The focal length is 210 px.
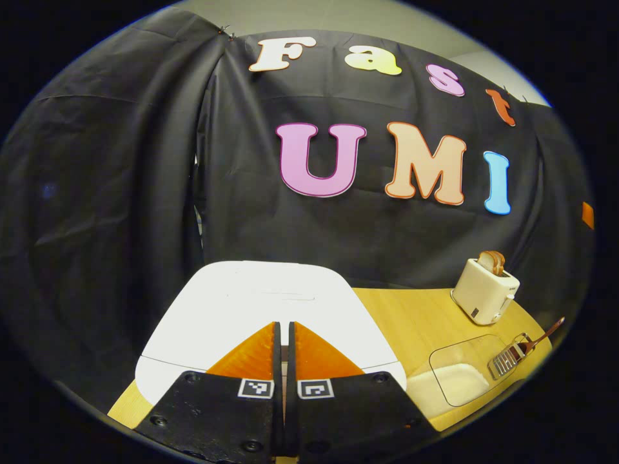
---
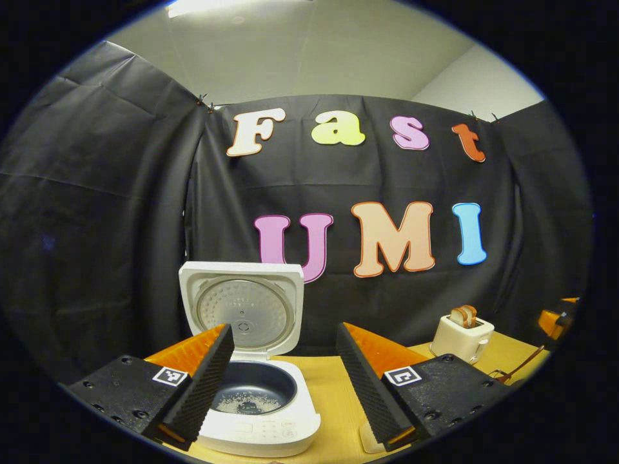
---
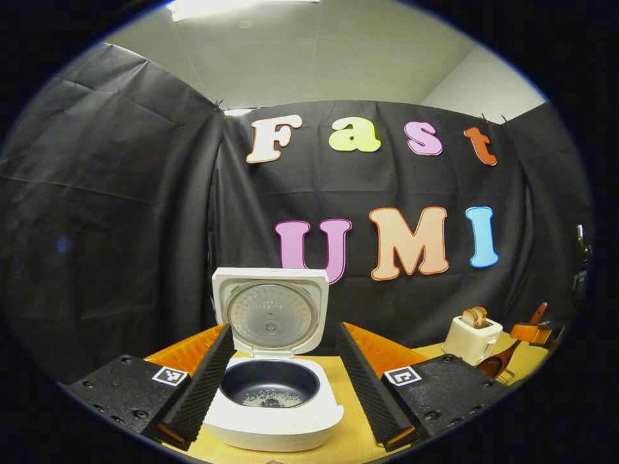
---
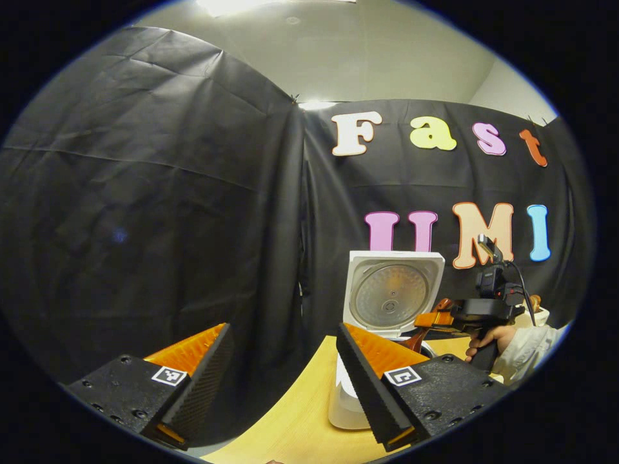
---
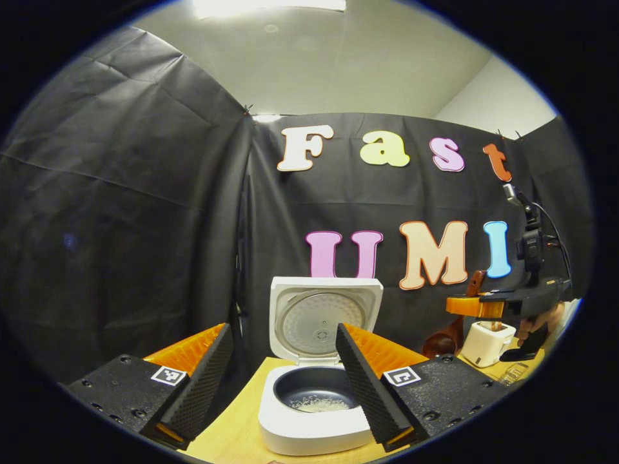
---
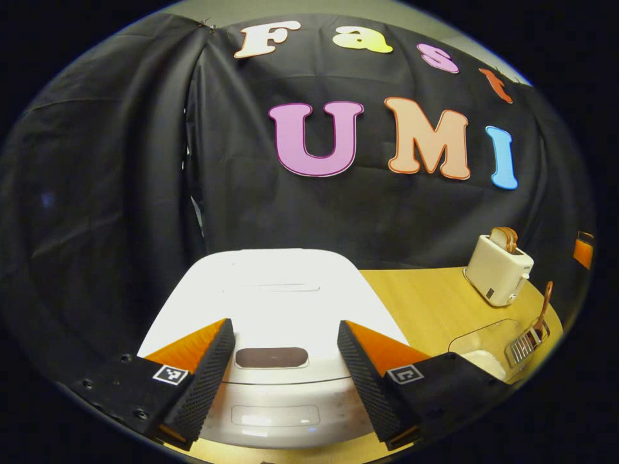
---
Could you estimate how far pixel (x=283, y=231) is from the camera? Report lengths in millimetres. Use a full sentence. The photo places pixel (x=283, y=231) at a depth of 672 mm.
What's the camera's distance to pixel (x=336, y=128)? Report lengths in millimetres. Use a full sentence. The camera is separated from pixel (x=336, y=128) by 533 mm.
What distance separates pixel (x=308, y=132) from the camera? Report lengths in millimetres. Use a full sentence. Pixel (x=308, y=132) appears at a camera distance of 555 mm.
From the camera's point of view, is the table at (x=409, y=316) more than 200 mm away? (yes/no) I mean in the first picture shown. Yes
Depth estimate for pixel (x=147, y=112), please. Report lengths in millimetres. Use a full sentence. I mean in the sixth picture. Pixel (x=147, y=112) has a depth from the camera of 361 mm.
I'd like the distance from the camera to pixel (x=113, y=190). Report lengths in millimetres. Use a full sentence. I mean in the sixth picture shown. Pixel (x=113, y=190) sits 322 mm from the camera.
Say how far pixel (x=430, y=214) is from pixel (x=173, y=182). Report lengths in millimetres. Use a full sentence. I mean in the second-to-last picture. The real-world distance between pixel (x=430, y=214) and pixel (x=173, y=182) is approximately 899 mm.
